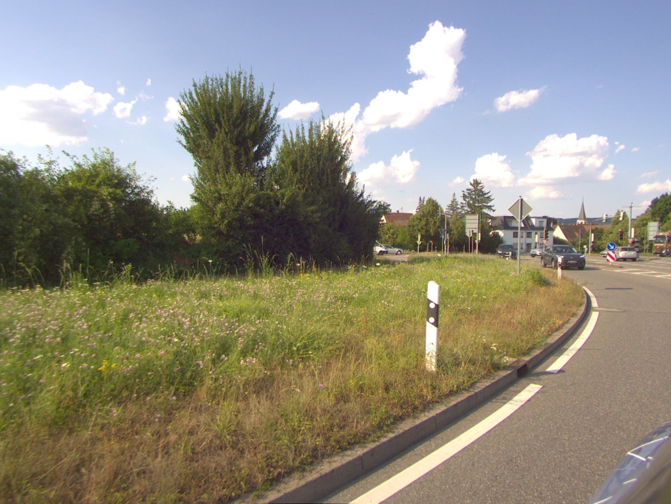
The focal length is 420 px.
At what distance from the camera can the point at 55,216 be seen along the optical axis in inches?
424

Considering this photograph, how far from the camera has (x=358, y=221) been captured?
24.1 m

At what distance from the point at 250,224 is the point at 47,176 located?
7.12 meters

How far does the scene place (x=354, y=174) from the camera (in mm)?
29858

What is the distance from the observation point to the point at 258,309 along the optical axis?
21.1 feet

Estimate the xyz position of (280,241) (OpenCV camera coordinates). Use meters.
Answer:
(-2.46, -0.45, 18.55)

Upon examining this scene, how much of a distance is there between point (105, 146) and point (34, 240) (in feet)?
15.5

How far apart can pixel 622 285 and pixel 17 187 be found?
2123 centimetres

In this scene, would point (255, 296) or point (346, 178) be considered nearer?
point (255, 296)

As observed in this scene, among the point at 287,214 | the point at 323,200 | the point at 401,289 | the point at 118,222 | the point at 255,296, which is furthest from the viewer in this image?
the point at 323,200

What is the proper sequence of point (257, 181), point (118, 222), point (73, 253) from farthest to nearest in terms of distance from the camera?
point (257, 181) → point (118, 222) → point (73, 253)

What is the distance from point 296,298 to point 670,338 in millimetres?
6238

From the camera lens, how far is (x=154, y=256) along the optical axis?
1436cm

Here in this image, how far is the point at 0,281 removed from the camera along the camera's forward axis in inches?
387

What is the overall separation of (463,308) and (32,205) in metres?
10.7

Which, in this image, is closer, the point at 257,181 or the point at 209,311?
the point at 209,311

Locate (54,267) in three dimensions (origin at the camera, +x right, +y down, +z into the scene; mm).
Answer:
(-7602, 396, 10771)

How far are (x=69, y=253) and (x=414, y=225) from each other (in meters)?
72.4

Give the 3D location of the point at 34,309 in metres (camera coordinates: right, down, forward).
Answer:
(-3.84, 0.71, 5.07)

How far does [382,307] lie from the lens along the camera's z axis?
6912mm

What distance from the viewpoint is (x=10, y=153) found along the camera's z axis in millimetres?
13345

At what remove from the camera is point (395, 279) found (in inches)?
399

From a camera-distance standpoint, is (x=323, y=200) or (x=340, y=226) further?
(x=340, y=226)
